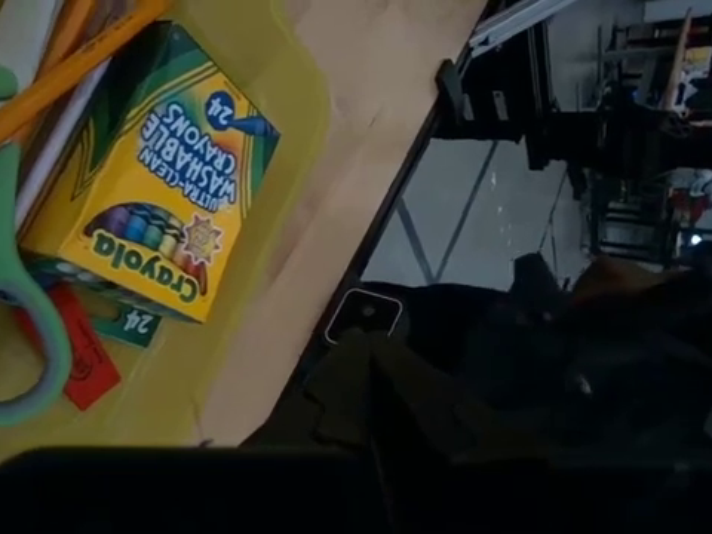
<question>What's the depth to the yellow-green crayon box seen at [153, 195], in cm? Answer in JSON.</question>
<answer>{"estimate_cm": 17.6}</answer>
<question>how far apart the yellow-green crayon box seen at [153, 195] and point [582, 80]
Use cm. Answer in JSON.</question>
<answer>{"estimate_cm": 403.1}</answer>
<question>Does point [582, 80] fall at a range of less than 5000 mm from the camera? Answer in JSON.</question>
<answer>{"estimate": true}</answer>
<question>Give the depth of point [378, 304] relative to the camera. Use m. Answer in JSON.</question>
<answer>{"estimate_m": 0.315}</answer>
